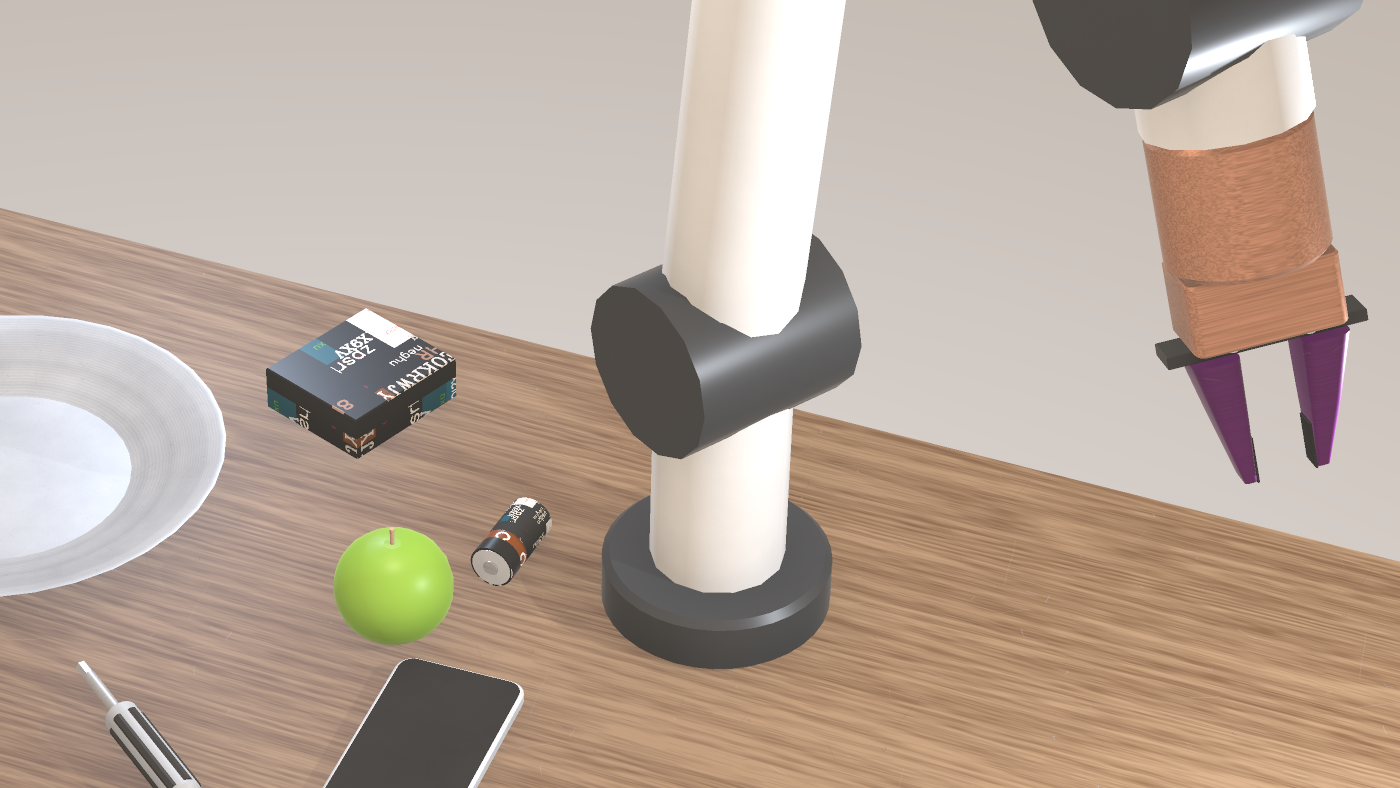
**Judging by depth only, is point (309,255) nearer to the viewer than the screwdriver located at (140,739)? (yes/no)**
no

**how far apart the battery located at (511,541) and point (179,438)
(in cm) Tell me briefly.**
The distance separating the battery located at (511,541) and point (179,438) is roughly 22 cm.

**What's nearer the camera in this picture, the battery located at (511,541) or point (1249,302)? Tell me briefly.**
Between the battery located at (511,541) and point (1249,302), the lens is nearest to point (1249,302).

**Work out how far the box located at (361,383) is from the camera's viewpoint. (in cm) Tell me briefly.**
The box located at (361,383) sits 213 cm from the camera.

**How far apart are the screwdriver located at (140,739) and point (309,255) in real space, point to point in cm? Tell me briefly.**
A straight line from the screwdriver located at (140,739) to point (309,255) would be 187 cm long.

